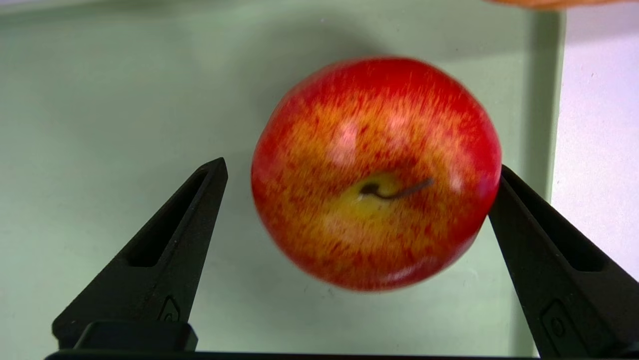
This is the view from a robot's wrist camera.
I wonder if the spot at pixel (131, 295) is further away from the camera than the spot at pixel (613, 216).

no

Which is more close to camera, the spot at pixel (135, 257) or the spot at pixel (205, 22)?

spot at pixel (135, 257)

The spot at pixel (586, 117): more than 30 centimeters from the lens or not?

no

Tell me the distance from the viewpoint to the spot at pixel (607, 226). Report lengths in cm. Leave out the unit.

17.0

